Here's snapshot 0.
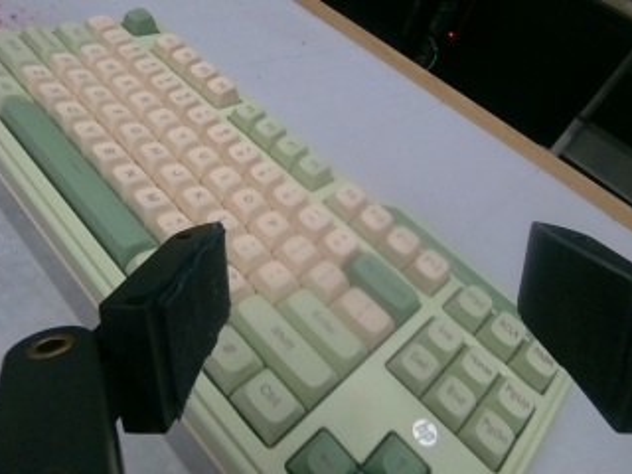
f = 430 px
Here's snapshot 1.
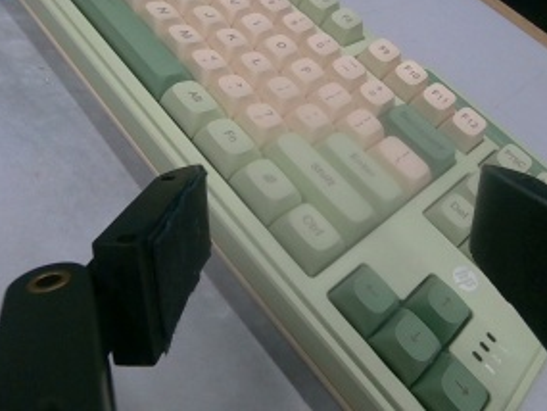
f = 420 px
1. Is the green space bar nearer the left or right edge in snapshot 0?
left
